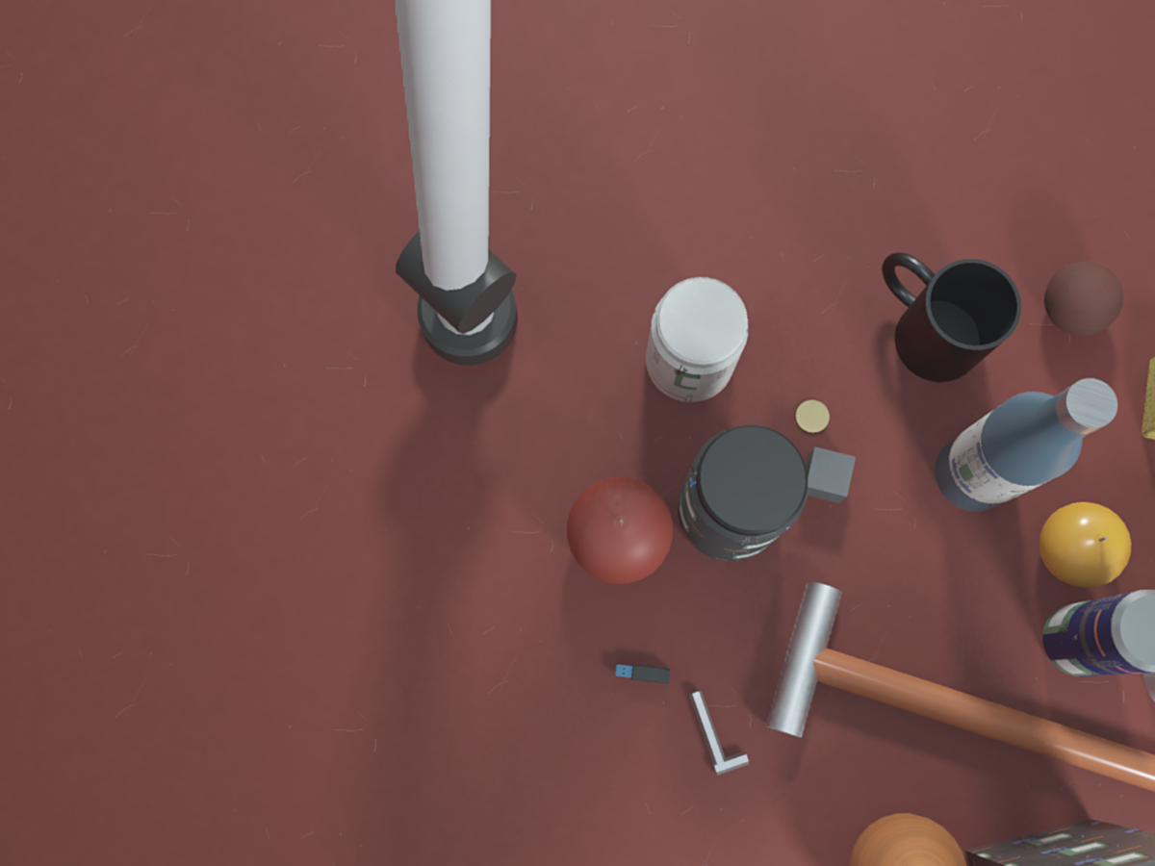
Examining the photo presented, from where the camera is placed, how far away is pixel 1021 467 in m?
0.822

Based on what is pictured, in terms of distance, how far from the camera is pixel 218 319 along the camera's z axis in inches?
39.34

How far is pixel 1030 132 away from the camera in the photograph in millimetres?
1029

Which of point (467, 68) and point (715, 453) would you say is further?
point (715, 453)

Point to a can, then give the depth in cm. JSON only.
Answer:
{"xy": [1103, 635], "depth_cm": 82.9}

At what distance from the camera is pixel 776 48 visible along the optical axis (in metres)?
1.046

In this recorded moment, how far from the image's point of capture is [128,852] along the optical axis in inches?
36.03

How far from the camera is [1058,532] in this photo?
0.914 metres

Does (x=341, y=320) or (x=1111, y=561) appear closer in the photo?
(x=1111, y=561)

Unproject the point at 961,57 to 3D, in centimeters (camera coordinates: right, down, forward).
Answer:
(31.7, -31.1, 104.3)

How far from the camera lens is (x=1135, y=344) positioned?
39.01 inches

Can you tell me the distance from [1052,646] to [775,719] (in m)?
0.210

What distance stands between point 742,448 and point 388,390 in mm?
304

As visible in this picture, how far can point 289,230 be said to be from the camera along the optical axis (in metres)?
1.015

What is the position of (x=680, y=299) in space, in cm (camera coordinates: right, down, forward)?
(7.3, -9.4, 88.6)

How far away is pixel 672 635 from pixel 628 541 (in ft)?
0.328

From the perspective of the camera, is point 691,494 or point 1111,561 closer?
point 691,494

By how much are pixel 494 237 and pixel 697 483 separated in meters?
0.303

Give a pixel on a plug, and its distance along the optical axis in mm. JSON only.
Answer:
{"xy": [644, 673], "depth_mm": 927}
